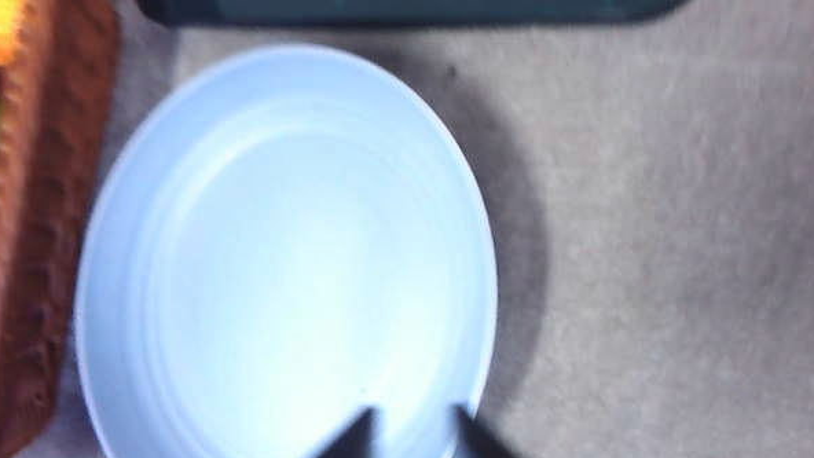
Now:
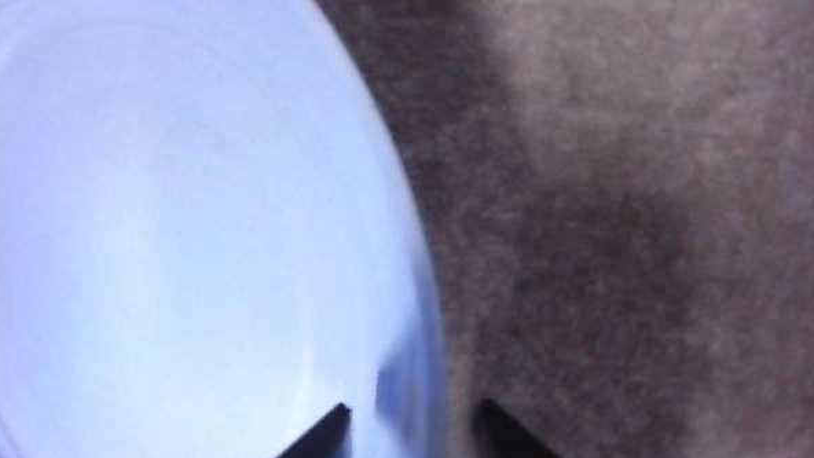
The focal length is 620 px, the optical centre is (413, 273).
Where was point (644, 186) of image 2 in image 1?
[592, 204]
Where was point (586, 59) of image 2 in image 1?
[561, 148]
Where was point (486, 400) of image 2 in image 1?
moved
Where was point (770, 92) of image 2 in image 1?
[645, 158]
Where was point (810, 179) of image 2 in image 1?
[666, 195]
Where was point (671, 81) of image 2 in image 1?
[601, 156]
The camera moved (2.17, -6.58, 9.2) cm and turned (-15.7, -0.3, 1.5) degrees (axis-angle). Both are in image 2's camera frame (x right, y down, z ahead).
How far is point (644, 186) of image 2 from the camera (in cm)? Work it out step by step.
In image 1: (592, 204)
Lens distortion: small
Corrected for the turn = (592, 204) rotated by (15.7, 0.3, -1.5) degrees = (604, 16)
Shift in y = 16 - 186 = -170 px
Pixels from centre = 16 - 273 = -257 px
Depth = (focal length · move down - pixels from centre · move ahead) / shift = (620 · (-6.58) - (-257) · 9.2) / (-170) = (-4079.6 - (-2364.4)) / (-170) = -1715.2 / (-170) = 10.1 cm
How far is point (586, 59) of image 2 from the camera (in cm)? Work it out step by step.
In image 1: (561, 148)
Lens distortion: small
Corrected for the turn = (561, 148) rotated by (15.7, 0.3, -1.5) degrees = (574, -49)
Shift in y = -49 - 59 = -108 px
Pixels from centre = -49 - 273 = -322 px
Depth = (focal length · move down - pixels from centre · move ahead) / shift = (620 · (-6.58) - (-322) · 9.2) / (-108) = (-4079.6 - (-2962.4)) / (-108) = -1117.2 / (-108) = 10.3 cm
